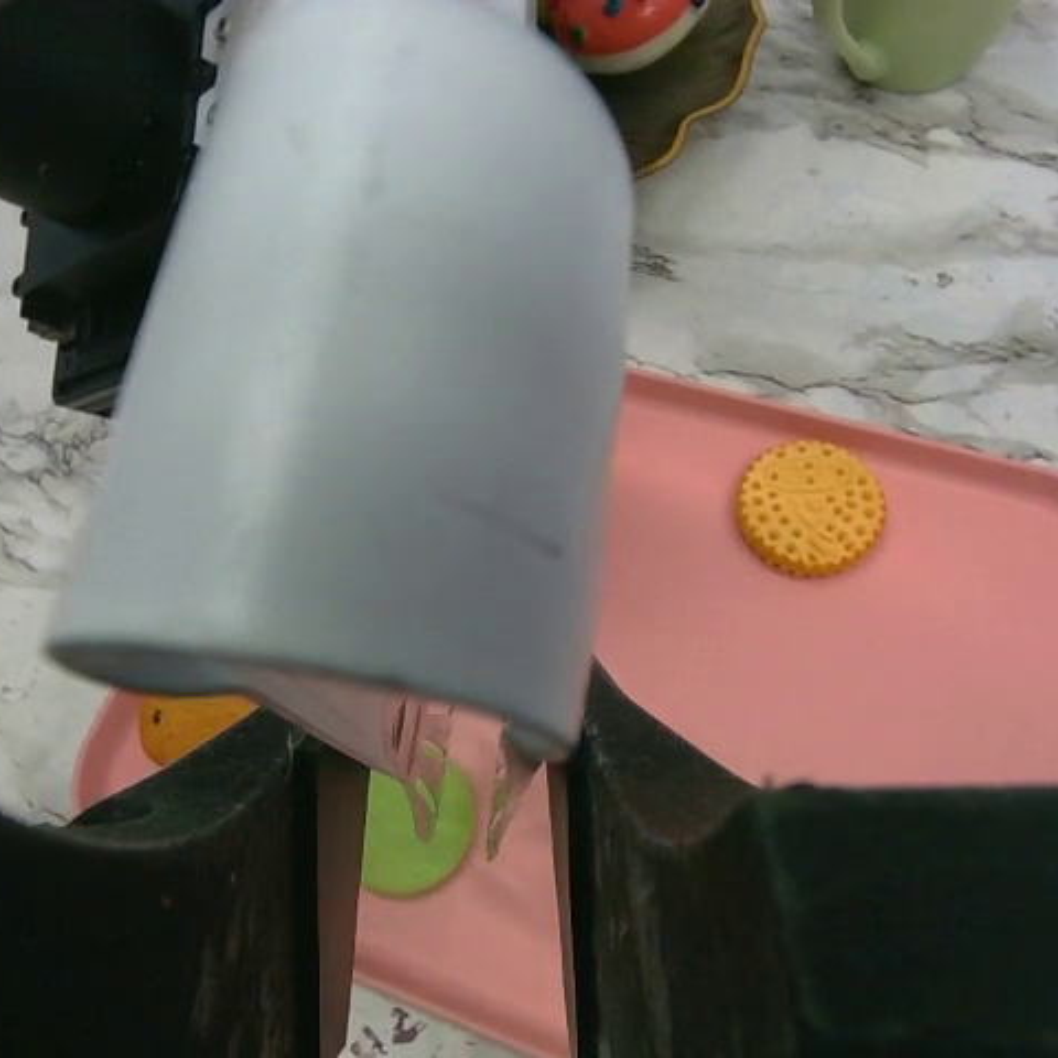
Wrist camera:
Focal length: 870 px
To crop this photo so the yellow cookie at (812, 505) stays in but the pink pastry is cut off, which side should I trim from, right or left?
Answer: left
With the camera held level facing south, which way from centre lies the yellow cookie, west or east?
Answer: west
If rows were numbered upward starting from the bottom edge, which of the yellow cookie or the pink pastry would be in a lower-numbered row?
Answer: the yellow cookie
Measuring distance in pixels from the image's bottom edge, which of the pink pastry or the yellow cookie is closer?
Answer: the yellow cookie
